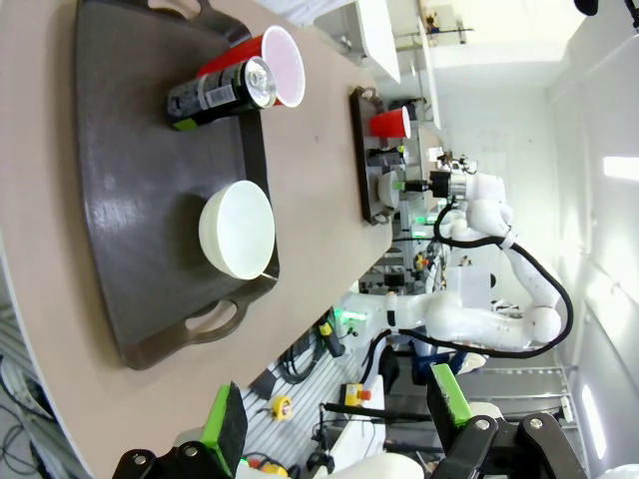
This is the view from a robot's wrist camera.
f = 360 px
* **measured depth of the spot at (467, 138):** 4533 mm
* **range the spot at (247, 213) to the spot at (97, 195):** 169 mm
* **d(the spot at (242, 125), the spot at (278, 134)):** 121 mm
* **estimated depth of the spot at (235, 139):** 485 mm
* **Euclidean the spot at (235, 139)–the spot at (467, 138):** 4831 mm
